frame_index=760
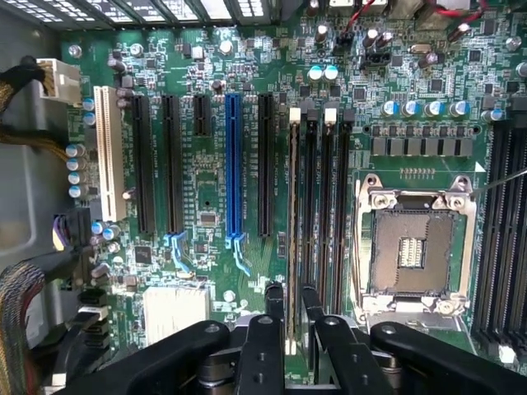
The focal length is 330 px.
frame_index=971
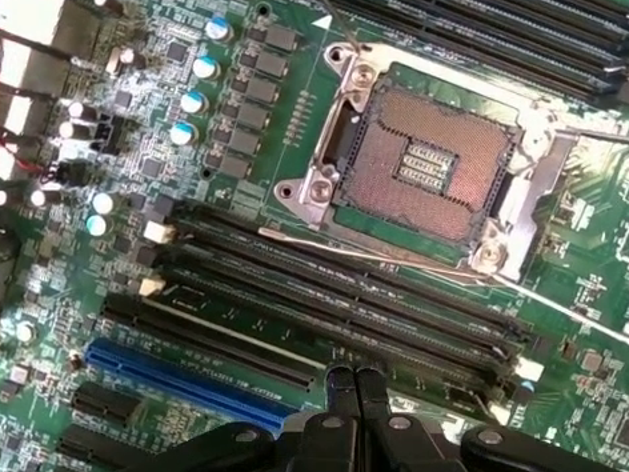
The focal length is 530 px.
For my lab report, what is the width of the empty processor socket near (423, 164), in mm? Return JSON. {"result_mm": 57}
